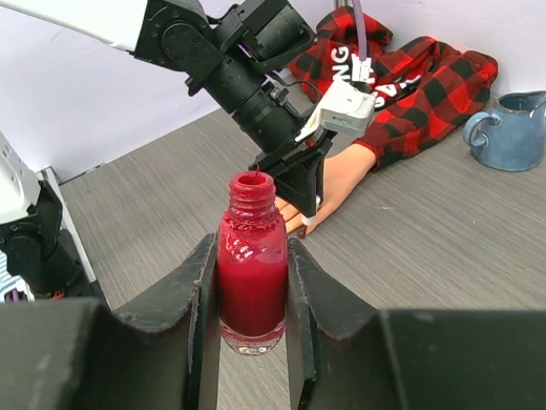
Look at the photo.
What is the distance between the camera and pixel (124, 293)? 20.9in
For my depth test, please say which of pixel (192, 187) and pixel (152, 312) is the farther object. Pixel (192, 187)
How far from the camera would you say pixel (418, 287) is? 18.5in
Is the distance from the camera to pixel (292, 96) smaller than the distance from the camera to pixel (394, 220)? Nope
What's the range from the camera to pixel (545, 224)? 19.9in
